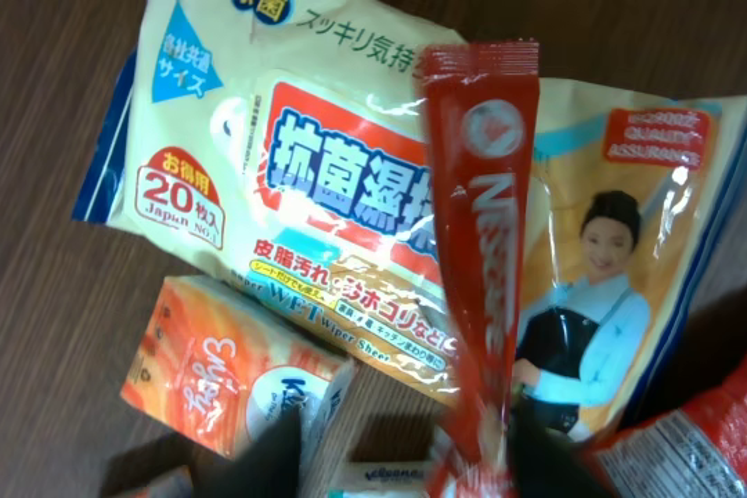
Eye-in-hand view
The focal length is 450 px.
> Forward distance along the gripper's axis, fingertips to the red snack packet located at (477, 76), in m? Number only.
0.04
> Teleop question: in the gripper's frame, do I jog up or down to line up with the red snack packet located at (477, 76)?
up
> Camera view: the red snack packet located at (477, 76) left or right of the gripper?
right
